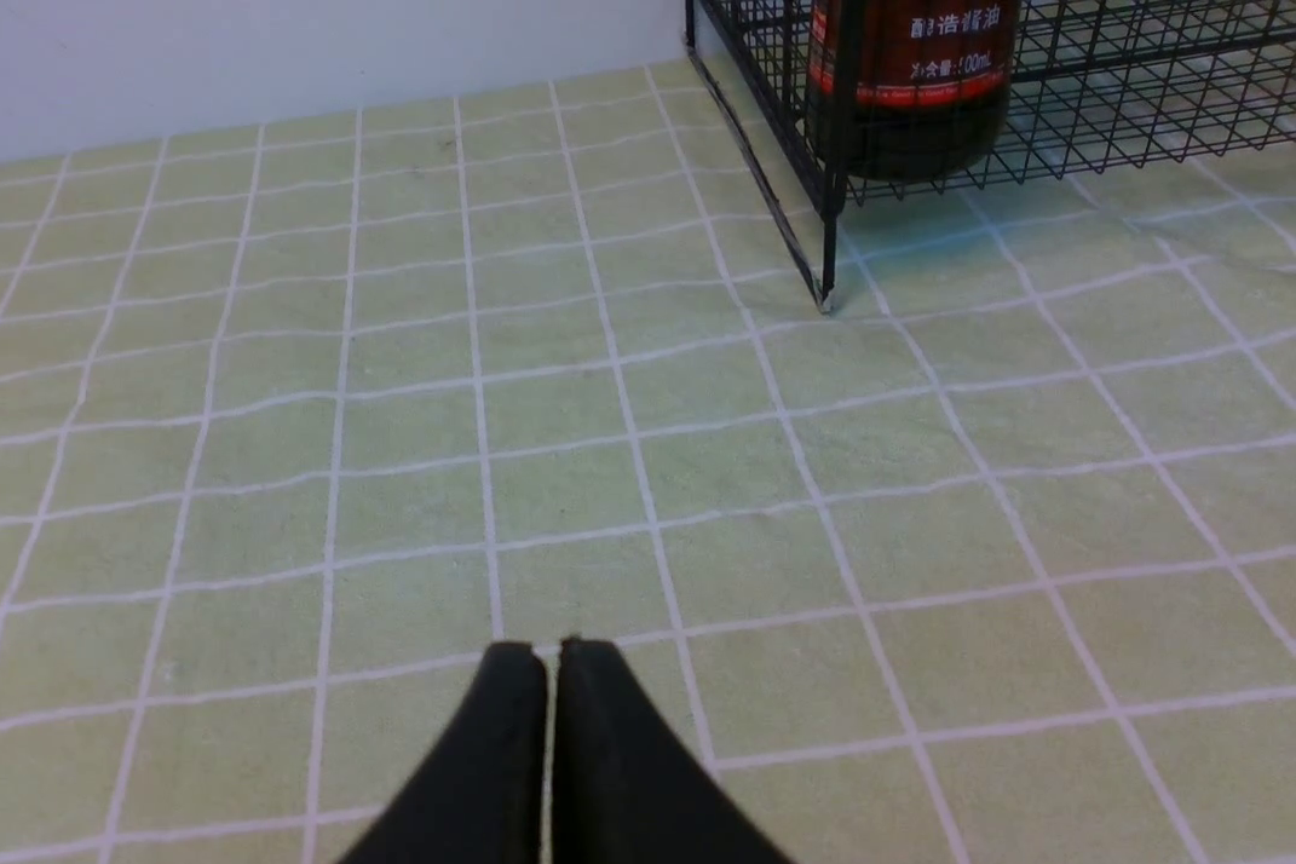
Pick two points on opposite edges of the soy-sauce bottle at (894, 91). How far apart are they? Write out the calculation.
Actual size ≈ 6.2 cm
Edges: (806, 91), (1009, 91)
Apparent size = 1009 - 806 = 203 px
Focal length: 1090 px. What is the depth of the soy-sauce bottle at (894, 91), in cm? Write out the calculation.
Distance = focal length * actual size / apparent size = 1090 * 6.2 / 203 = 33.3 cm
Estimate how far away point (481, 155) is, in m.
0.51
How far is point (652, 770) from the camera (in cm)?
8.7
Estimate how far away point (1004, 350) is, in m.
0.36
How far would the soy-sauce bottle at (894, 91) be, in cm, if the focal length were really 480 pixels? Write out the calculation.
Distance = focal length * actual size / apparent size = 480 * 6.2 / 203 = 14.7 cm
